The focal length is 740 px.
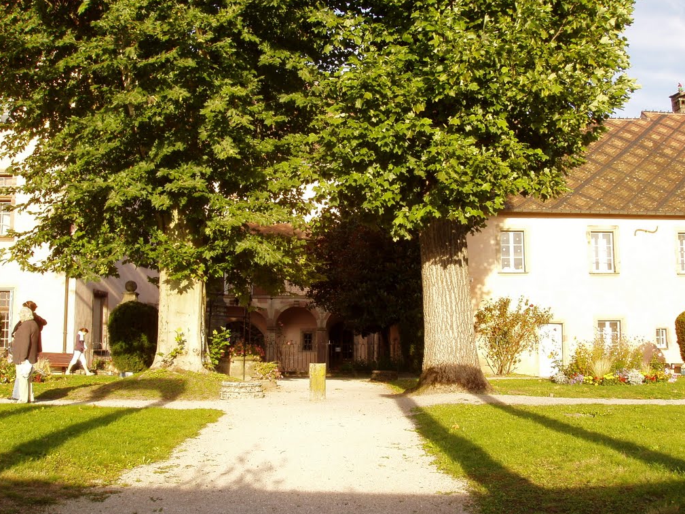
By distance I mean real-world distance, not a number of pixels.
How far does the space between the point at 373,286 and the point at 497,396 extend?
33.9 feet

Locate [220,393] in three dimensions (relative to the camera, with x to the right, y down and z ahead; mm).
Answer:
(-2364, 2655, 14466)

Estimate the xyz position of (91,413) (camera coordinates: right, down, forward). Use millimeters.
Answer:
(-3684, 2296, 10936)

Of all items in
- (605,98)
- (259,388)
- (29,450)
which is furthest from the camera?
(259,388)

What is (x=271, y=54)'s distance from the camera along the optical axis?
14.8 meters

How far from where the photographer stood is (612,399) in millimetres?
12940

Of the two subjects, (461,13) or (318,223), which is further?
(318,223)

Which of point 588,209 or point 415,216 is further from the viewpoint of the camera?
point 588,209

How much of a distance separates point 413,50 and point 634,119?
18438 mm

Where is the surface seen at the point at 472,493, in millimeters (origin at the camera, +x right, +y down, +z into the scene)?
(1101, 2006, 6313)

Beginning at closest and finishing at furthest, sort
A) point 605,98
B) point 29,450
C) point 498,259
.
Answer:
point 29,450
point 605,98
point 498,259

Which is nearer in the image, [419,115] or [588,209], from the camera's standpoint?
[419,115]

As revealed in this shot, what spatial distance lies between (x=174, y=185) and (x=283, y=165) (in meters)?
2.20

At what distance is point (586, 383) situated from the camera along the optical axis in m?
15.7

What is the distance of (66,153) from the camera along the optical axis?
47.7ft

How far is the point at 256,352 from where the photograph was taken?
65.2 feet

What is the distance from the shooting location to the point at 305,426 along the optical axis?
10.5 meters

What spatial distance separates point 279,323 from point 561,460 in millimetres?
28457

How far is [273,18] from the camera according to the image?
14.8m

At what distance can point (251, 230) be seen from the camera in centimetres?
1886

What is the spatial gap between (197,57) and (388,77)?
3762 mm

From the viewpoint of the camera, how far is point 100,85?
1483 cm

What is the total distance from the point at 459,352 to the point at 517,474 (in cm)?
720
